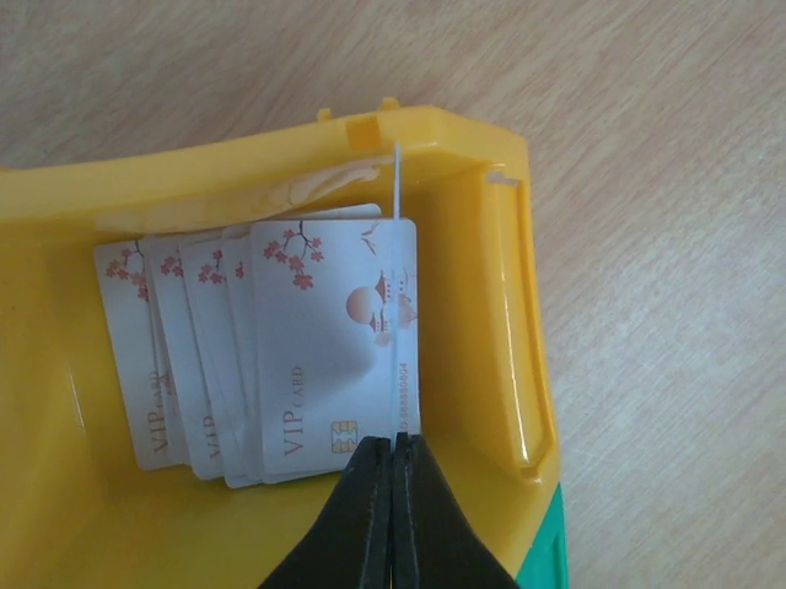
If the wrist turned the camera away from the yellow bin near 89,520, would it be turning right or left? right
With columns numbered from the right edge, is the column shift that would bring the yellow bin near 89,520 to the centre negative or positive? negative
